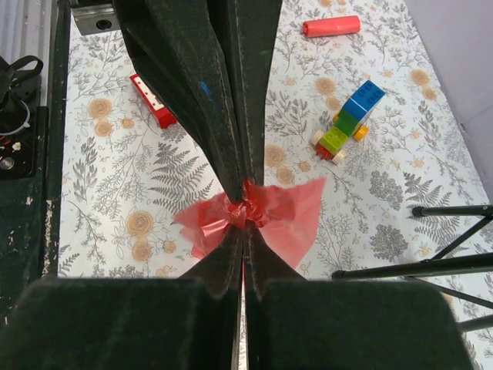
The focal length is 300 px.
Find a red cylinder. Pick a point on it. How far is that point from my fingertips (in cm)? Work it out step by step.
Where the fingertips would meet: pixel (243, 227), depth ≈ 14.9 cm
Red cylinder: pixel (343, 25), depth ≈ 60.2 cm
Ahead = object depth − fingertip depth = 60.2 − 14.9 = 45.3 cm
Right of the fingertips ≈ 19.5 cm
Down from the fingertips ≈ -34.7 cm
Total distance = √(ahead² + right² + down²) = √(45.3² + 19.5² + (-34.7)²) = 60.3 cm
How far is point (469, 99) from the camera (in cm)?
54.9
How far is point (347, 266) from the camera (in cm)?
45.9
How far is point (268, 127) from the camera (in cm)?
52.7
